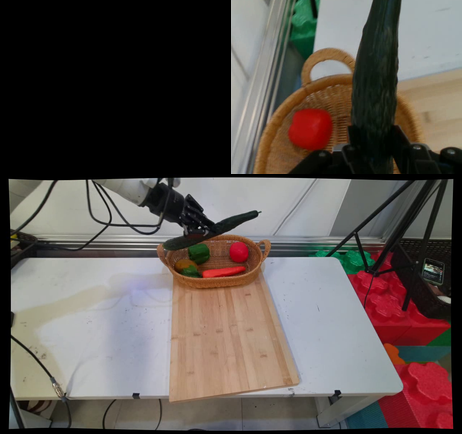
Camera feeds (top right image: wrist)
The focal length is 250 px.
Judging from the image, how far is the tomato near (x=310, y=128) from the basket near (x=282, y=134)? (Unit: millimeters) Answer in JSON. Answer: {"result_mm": 76}
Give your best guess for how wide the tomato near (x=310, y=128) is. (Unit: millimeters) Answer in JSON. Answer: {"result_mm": 72}
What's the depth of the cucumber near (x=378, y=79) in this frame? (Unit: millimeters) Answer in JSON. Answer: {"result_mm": 161}
